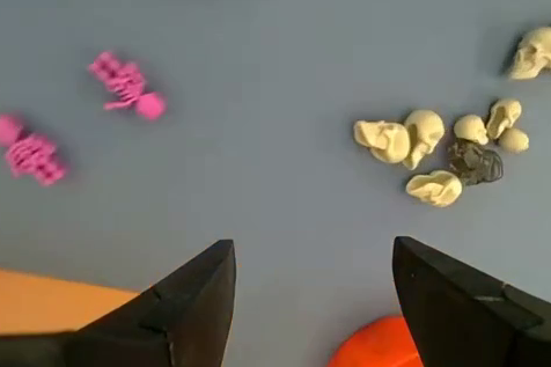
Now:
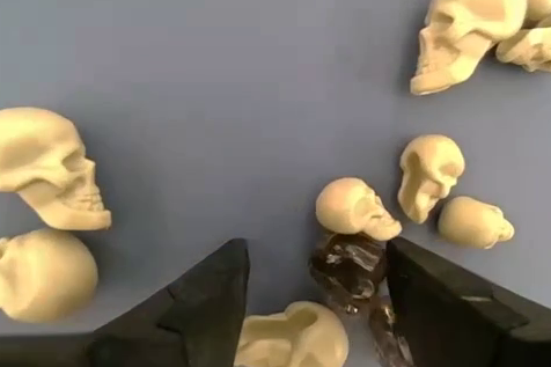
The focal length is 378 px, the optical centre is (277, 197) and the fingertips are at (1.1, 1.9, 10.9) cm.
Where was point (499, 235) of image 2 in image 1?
[526, 147]
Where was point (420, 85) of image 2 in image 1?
[515, 76]
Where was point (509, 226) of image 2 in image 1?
[530, 144]
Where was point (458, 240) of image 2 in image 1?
[509, 148]
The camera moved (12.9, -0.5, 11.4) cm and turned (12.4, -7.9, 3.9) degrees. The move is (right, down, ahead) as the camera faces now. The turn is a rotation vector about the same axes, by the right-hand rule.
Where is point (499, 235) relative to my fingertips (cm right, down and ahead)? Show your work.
In image 1: (526, 147)
Lens distortion: small
Without the rotation = (526, 147) rotated by (-12.4, 7.9, -3.9) degrees = (604, 208)
Parallax in x = 604 - 499 = 105 px
Pixels from centre = 604 - 277 = 327 px
Depth = (focal length × move right - pixels from centre × move ahead) / parallax = (378 × 12.9 - 327 × 11.4) / 105 = (4876.2 - 3727.8) / 105 = 1148.4 / 105 = 10.9 cm
Right of the camera = (x - centre x) × depth / focal length = (499 - 277) × 10.9 / 378 = 6.4 cm
Down from the camera = (y - centre y) × depth / focal length = (235 - 197) × 10.9 / 378 = 1.1 cm
From the fingertips = (right, down, depth) - fingertips = (6.4, 1.1, 10.9) - (1.1, 1.9, 10.9) = (5.3, -0.8, 0.0) cm
Between the fingers? no
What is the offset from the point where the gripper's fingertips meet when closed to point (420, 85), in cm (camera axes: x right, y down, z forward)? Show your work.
In image 1: (515, 76)
Lens distortion: small
Without the rotation = (515, 76) rotated by (-12.4, 7.9, -3.9) degrees = (573, 136)
Parallax in x = 573 - 420 = 153 px
Pixels from centre = 573 - 277 = 296 px
Depth = (focal length × move right - pixels from centre × move ahead) / parallax = (378 × 12.9 - 296 × 11.4) / 153 = (4876.2 - 3374.4) / 153 = 1501.8 / 153 = 9.8 cm
Right of the camera = (x - centre x) × depth / focal length = (420 - 277) × 9.8 / 378 = 3.7 cm
Down from the camera = (y - centre y) × depth / focal length = (85 - 197) × 9.8 / 378 = -2.9 cm
From the fingertips = (right, down, depth) - fingertips = (3.7, -2.9, 9.8) - (1.1, 1.9, 10.9) = (2.6, -4.8, -1.1) cm
Between the fingers? no
